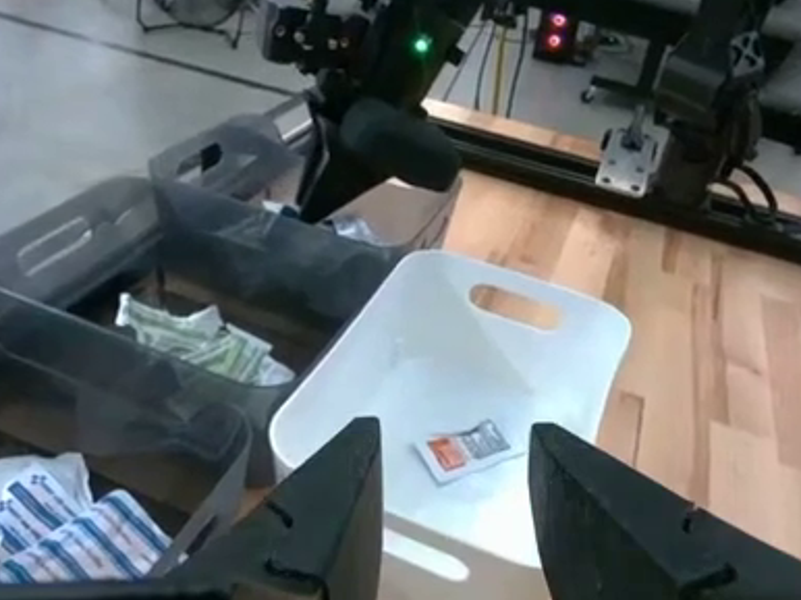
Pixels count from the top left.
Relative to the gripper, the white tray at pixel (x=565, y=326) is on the right.
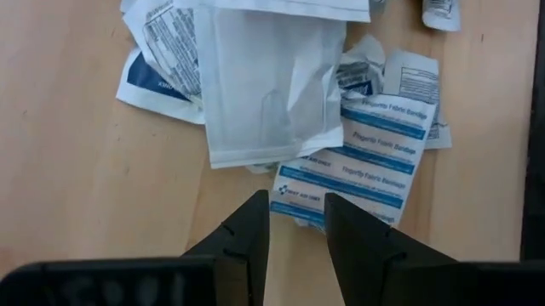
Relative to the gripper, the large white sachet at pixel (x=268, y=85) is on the left.
